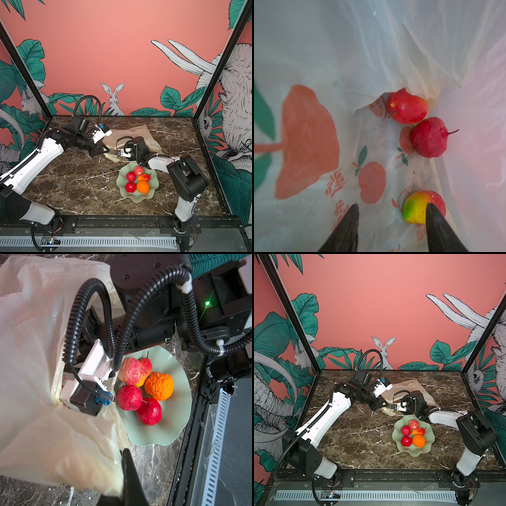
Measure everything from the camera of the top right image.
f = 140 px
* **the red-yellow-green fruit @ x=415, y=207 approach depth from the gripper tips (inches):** 3
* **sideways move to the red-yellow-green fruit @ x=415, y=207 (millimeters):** 34 right
